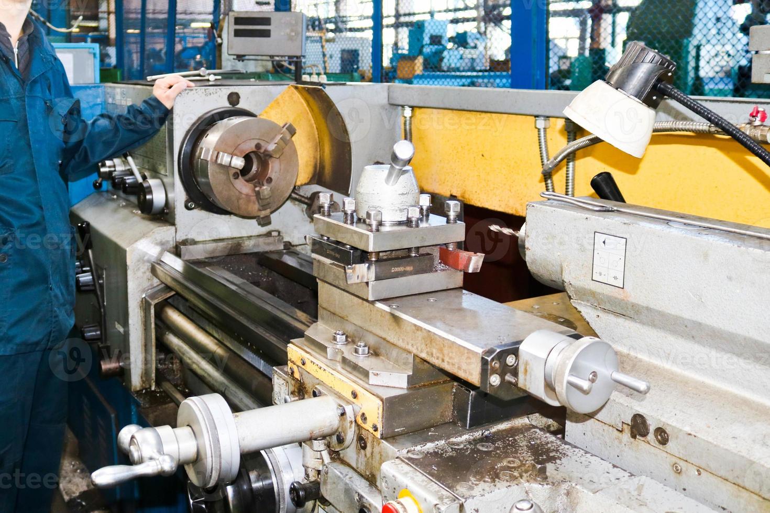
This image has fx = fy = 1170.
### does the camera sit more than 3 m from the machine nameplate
no

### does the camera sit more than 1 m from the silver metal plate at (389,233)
yes

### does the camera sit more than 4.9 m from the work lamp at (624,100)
no

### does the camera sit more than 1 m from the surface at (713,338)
yes

